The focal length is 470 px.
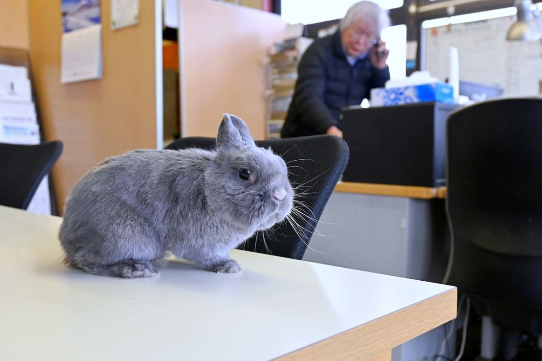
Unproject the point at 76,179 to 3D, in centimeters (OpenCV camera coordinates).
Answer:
(-114, -1, 273)

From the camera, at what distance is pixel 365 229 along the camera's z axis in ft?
5.78

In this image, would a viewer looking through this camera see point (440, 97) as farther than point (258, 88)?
No

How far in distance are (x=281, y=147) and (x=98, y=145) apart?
1.91m

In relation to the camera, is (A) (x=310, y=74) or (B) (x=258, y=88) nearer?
(A) (x=310, y=74)

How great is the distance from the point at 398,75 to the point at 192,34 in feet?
4.33

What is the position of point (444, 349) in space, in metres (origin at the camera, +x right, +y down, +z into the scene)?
(0.67, 0.65, 1.80)

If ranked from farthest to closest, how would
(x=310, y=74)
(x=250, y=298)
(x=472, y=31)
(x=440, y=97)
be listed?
(x=472, y=31), (x=310, y=74), (x=440, y=97), (x=250, y=298)

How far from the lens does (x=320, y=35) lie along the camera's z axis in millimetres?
3359

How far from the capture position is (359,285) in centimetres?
57

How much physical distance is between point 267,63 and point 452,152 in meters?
1.77

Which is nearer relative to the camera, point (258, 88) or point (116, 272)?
point (116, 272)

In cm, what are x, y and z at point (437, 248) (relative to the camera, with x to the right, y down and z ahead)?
(63, 26, 178)

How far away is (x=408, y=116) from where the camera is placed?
1.67 meters

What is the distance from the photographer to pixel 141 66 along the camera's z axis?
2.28m

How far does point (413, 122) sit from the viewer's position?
1.67 m

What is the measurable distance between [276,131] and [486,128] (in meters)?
1.74

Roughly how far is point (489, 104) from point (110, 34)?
1907 millimetres

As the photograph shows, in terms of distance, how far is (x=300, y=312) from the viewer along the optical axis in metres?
0.47

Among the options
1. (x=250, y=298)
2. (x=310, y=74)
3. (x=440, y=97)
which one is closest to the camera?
(x=250, y=298)

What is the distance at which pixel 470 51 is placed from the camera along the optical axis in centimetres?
280

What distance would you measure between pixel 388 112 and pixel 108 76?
4.99ft

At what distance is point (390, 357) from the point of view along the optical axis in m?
0.51
